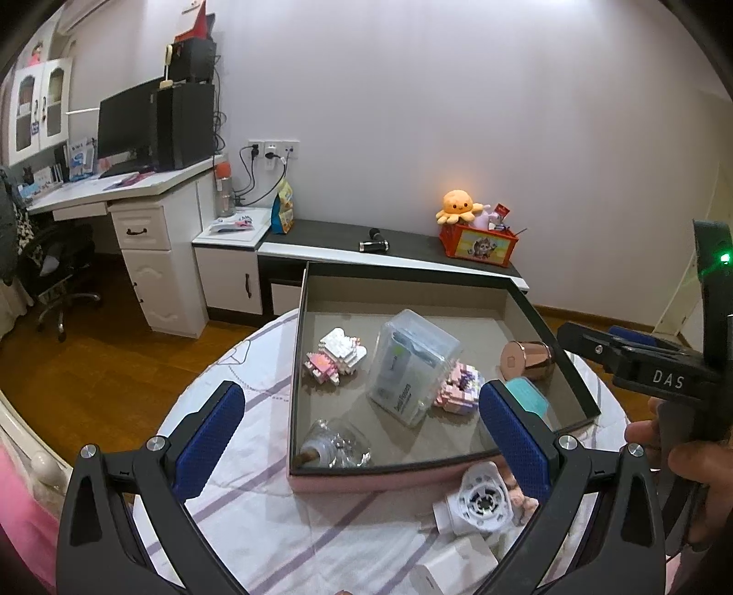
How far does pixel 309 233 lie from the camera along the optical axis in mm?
1232

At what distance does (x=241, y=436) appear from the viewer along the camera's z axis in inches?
7.93

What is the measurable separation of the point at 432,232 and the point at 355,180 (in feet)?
1.535

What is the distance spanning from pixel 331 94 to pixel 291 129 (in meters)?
0.245

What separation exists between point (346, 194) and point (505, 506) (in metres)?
1.327

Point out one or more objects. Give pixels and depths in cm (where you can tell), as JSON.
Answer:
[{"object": "desk", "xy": [138, 202], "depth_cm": 73.2}, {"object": "shallow box", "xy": [477, 334], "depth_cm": 34.0}, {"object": "white fan", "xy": [481, 499], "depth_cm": 15.0}, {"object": "white charger", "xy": [454, 568]}, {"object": "clear plastic case", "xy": [408, 366]}, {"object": "glass jar", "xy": [335, 444]}]

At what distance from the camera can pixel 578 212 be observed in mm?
1226

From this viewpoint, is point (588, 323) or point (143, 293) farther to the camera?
point (588, 323)

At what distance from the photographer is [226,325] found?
127.5cm

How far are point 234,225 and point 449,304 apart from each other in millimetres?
1033

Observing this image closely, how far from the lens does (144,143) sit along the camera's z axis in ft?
3.019

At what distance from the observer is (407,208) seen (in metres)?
1.314

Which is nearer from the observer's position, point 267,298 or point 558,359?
point 558,359

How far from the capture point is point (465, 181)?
1.212 m

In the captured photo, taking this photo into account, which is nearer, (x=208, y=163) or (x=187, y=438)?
(x=187, y=438)

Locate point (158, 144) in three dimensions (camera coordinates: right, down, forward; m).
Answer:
(-0.802, -0.626, 0.783)

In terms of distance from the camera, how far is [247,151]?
1.131m

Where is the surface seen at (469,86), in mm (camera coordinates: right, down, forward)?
(498, -970, 928)
